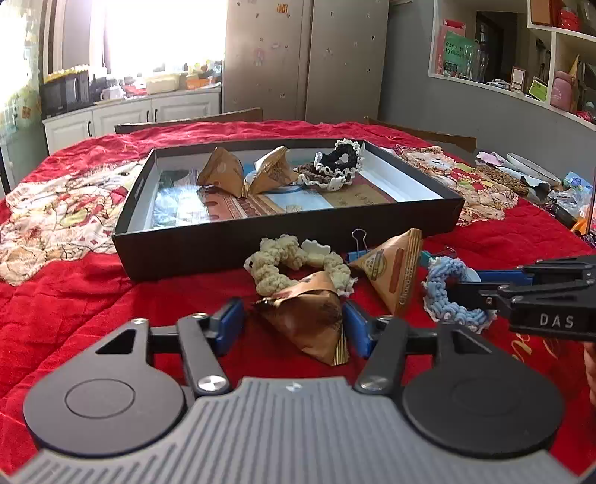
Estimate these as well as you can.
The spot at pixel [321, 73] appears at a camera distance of 133 centimeters.
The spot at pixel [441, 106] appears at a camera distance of 112 centimeters.
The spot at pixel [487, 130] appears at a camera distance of 89 centimeters.
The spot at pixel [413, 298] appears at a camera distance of 19 centimeters.
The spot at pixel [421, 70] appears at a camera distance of 118 centimeters.
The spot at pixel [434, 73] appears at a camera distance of 109 centimeters.
